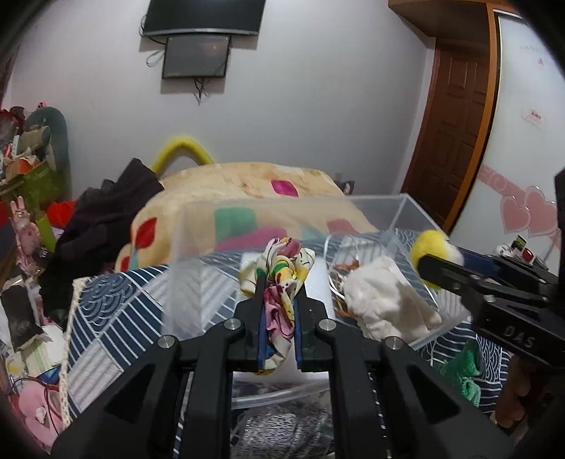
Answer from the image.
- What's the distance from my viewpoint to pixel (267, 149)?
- 145.5cm
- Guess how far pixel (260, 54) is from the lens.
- 103.5cm
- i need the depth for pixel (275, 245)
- 12.6cm
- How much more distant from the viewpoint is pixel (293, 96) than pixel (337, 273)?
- 106.6cm
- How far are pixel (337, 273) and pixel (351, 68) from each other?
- 168.8cm
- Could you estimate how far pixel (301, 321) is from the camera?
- 8.2cm
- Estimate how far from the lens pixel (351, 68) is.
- 125.1cm
